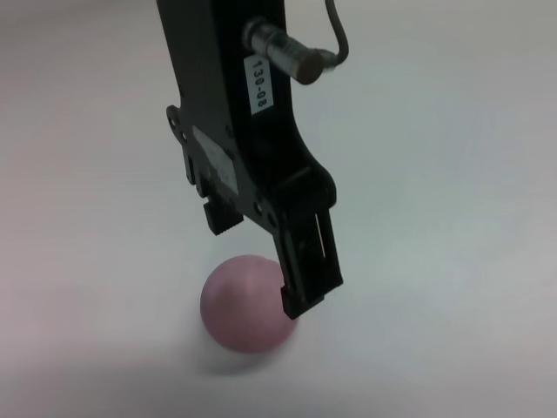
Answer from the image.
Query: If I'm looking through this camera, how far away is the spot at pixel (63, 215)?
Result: It's roughly 482 mm from the lens.
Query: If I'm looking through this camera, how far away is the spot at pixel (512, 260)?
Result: It's roughly 435 mm from the lens.
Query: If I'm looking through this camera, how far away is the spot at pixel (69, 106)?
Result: It's roughly 527 mm from the lens.
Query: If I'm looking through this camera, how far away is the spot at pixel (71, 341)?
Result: It's roughly 447 mm from the lens.
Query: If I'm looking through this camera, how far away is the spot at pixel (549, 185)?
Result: It's roughly 460 mm from the lens.
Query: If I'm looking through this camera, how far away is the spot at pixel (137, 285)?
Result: It's roughly 455 mm from the lens.
